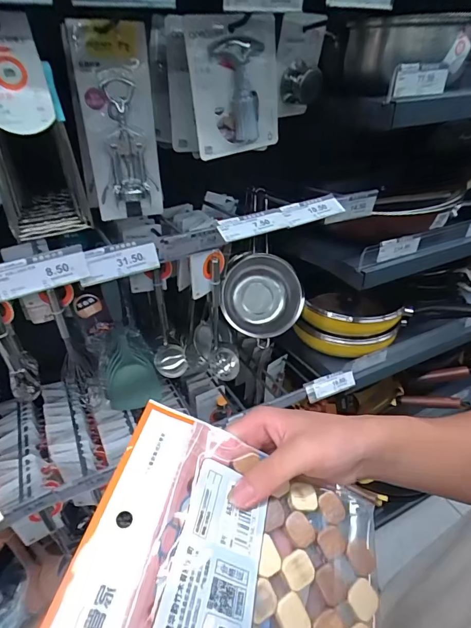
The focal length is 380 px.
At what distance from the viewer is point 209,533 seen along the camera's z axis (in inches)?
9.02

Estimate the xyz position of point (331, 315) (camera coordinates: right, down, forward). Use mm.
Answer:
(210, 3, 842)

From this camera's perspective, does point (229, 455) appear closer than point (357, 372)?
Yes

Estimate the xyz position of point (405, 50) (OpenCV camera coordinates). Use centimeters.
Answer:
(23.3, -36.1, 52.6)

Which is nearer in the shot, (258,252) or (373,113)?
(373,113)

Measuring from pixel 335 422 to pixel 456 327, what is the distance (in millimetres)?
836

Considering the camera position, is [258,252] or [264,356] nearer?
[258,252]

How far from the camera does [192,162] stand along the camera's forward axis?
0.609 m

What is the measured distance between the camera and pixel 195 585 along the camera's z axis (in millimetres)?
209

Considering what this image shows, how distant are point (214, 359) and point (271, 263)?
0.263 meters

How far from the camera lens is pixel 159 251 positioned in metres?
0.519

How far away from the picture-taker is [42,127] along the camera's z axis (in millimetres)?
406

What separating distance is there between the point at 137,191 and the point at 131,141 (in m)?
0.066

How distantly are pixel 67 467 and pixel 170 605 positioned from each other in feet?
2.223

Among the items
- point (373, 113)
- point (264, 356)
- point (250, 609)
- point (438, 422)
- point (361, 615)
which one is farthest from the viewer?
point (264, 356)

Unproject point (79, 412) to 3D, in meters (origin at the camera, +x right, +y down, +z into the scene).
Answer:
(-0.352, 0.222, 0.867)

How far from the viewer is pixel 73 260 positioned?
18.23 inches

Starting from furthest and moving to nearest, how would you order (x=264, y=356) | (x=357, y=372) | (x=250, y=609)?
1. (x=264, y=356)
2. (x=357, y=372)
3. (x=250, y=609)

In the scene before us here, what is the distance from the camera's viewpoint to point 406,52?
1.735 ft

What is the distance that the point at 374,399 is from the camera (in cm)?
115.2

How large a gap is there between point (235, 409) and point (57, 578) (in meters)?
0.588

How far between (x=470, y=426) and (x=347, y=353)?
53.9 cm

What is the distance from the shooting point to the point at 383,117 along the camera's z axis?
546 millimetres
